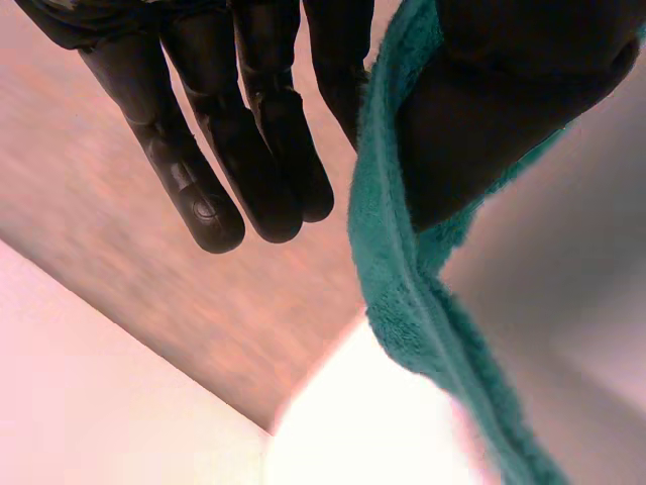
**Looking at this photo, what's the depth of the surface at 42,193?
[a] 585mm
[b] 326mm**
a

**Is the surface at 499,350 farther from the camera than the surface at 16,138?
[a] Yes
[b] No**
b

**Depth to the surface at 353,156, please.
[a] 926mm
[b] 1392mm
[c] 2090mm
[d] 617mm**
d

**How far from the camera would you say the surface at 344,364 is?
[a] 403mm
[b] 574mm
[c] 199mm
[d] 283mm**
b

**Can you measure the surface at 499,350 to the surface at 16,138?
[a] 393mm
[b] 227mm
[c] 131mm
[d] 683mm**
d

